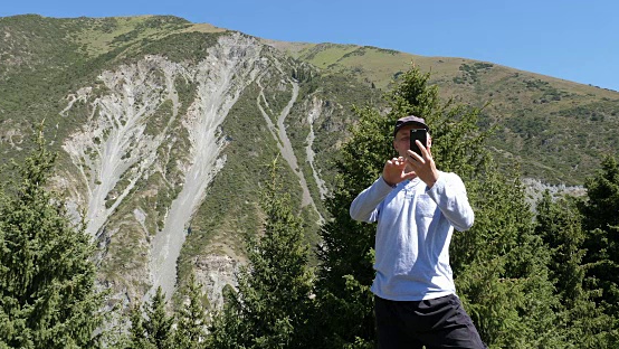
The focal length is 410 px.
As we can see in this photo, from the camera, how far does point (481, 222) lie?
365 inches

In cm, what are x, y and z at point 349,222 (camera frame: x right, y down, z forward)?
(109, 130, 1116)

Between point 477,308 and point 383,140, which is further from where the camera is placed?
point 383,140

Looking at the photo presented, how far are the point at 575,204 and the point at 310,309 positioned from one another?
66.9 ft

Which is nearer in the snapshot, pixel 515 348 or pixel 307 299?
pixel 515 348

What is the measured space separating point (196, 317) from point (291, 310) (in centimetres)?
1365

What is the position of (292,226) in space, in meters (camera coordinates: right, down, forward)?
(-0.70, 2.12, 16.64)

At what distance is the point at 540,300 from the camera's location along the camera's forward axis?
14.0 m

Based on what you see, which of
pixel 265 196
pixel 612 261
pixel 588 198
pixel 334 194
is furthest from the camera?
pixel 588 198

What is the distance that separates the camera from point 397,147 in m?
3.16

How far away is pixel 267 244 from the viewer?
16239mm

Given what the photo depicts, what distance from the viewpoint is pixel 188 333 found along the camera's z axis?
25.9 m

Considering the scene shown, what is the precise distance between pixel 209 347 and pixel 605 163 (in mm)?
25514

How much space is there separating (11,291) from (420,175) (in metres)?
10.3

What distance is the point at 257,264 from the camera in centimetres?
1569

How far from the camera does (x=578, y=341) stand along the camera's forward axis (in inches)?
669

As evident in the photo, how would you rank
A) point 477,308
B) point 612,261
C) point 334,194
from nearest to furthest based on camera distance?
point 477,308 → point 334,194 → point 612,261

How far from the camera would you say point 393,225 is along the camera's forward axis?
2936 millimetres

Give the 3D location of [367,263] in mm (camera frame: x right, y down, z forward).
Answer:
(1496, 2304, 10602)

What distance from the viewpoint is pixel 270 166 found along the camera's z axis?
16625 mm

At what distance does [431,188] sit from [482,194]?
31.6 feet

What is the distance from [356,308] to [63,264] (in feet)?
23.5

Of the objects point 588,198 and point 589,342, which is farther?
point 588,198
